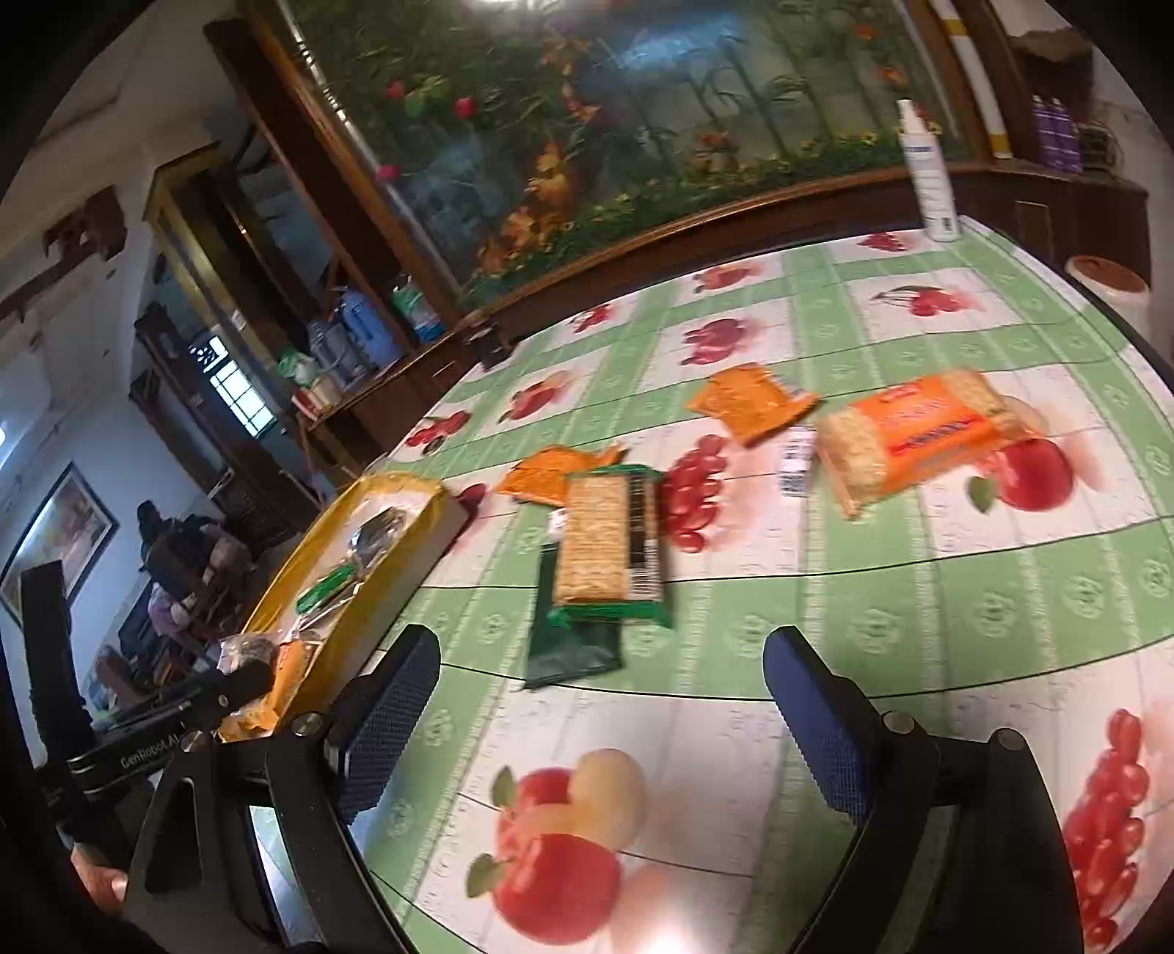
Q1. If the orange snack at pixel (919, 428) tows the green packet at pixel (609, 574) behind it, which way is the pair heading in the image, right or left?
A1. right

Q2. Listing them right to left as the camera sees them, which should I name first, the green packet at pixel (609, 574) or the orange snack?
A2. the orange snack

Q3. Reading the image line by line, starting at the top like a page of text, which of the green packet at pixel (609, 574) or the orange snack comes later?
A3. the green packet

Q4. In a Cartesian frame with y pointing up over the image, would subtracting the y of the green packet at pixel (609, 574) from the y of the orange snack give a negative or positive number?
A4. positive

